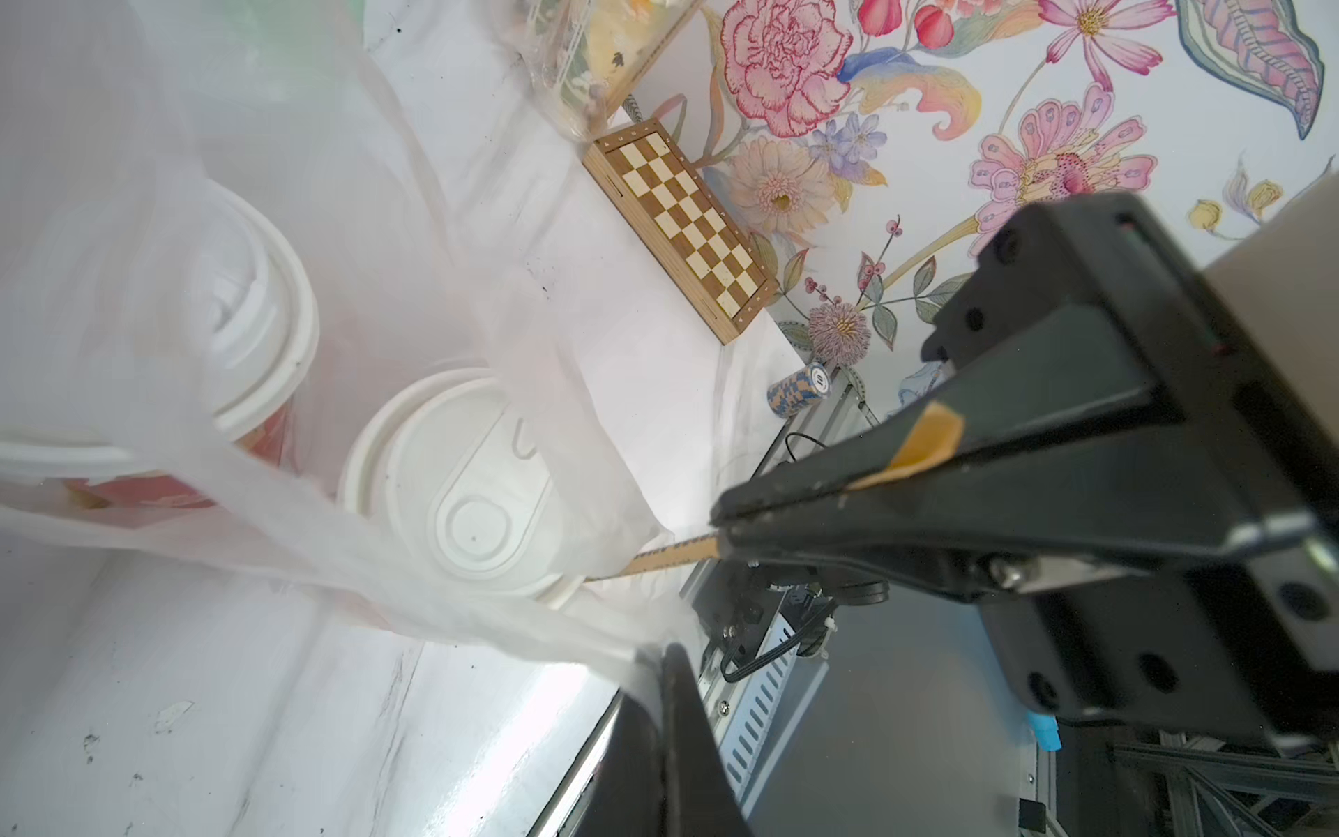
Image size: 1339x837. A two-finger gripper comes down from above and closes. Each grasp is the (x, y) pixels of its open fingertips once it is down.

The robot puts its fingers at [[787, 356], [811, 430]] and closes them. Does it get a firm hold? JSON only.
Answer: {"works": true}

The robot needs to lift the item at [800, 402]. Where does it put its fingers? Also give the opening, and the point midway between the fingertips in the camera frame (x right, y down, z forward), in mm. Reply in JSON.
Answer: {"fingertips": [[786, 368], [809, 416]], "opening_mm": 58, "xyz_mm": [152, -17, 530]}

